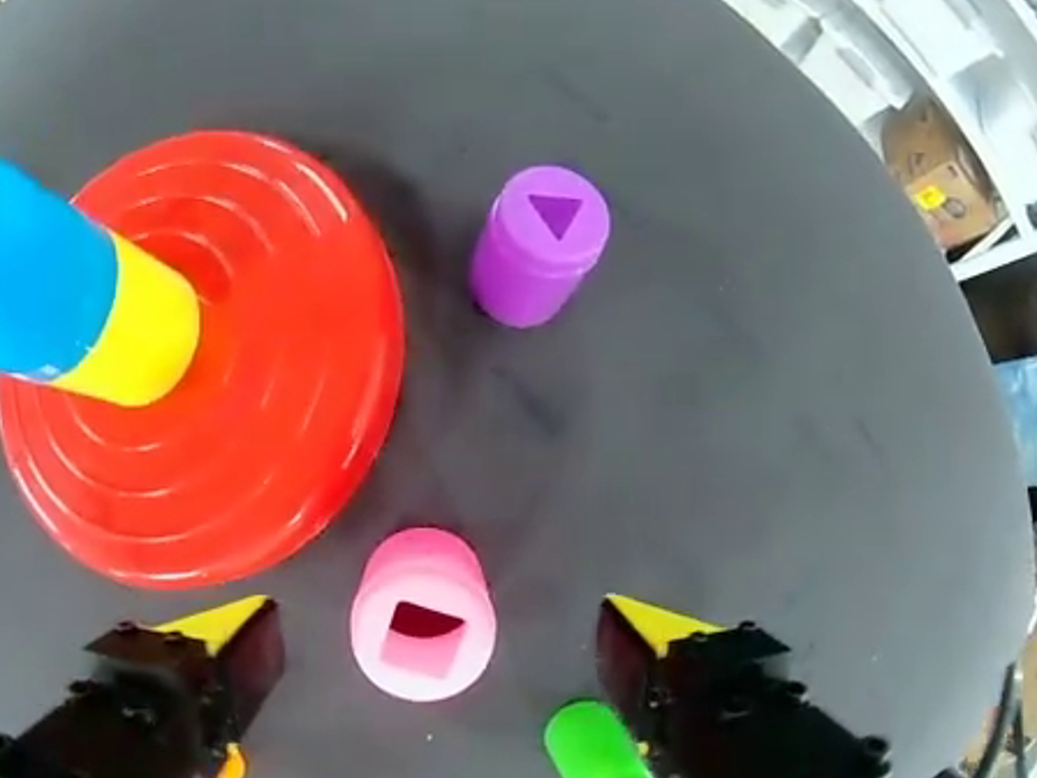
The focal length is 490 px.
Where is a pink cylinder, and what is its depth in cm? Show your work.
Location: (422, 607)
Edges: (352, 614), (494, 614)
Apparent size = 494 − 352 = 142 px
Physical size ≈ 3.3 cm
Depth = focal length × physical size ÷ apparent size = 490 × 3.3 ÷ 142 = 11.4 cm
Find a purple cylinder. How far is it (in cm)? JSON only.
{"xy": [545, 232], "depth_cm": 11.7}
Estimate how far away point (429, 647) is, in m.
0.110
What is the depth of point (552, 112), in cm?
17.4
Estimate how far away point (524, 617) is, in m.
0.163
